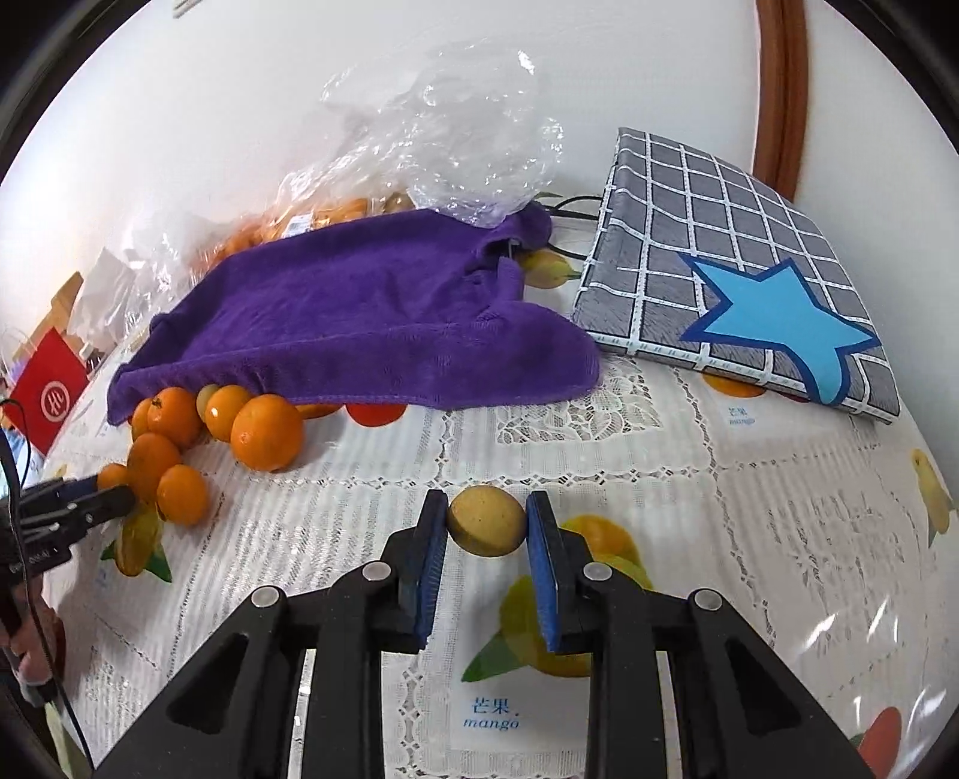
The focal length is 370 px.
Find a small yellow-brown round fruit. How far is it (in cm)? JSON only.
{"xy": [484, 518], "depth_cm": 10.5}
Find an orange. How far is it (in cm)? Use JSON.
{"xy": [268, 425], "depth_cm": 15.6}
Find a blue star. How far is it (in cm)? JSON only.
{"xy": [771, 309], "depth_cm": 18.2}
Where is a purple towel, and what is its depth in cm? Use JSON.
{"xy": [407, 307], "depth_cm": 24.4}
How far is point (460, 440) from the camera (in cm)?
17.0
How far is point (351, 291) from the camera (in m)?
0.274
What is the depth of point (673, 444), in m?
0.153
